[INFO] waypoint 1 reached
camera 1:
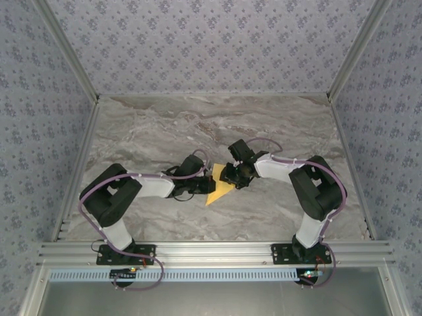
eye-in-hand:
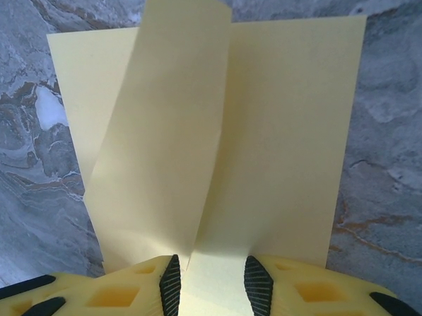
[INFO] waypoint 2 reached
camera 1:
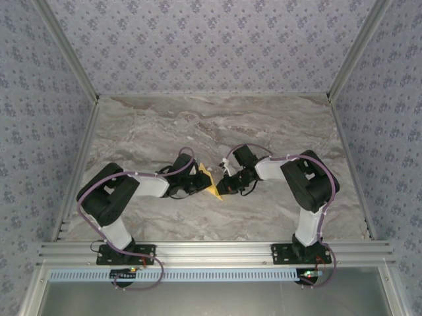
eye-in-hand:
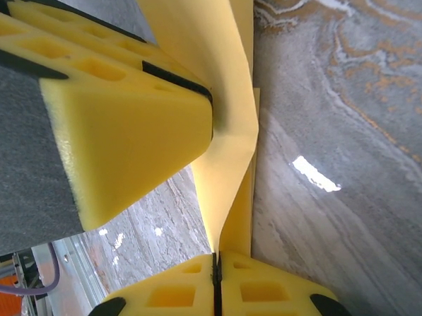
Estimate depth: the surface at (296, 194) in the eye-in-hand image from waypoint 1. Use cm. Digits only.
7.5

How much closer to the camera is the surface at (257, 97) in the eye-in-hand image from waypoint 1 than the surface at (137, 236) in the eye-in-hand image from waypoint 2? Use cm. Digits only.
8.7

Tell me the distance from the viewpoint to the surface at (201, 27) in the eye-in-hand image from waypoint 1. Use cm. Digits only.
7.0

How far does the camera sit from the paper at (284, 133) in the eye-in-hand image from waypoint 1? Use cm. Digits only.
7.1

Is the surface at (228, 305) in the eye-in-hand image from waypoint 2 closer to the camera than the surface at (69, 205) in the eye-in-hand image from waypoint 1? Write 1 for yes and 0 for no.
1

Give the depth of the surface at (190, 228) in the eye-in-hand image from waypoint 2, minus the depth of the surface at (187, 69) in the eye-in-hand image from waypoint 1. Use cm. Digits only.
3.7

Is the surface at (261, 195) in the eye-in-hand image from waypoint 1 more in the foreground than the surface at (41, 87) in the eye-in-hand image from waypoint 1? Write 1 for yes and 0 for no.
1

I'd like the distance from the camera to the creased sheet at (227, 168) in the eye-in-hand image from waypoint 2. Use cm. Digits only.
8.3

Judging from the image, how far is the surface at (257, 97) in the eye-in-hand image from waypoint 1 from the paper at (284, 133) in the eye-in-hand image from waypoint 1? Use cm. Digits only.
1.2

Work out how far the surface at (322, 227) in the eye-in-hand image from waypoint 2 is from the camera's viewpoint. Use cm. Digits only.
6.5

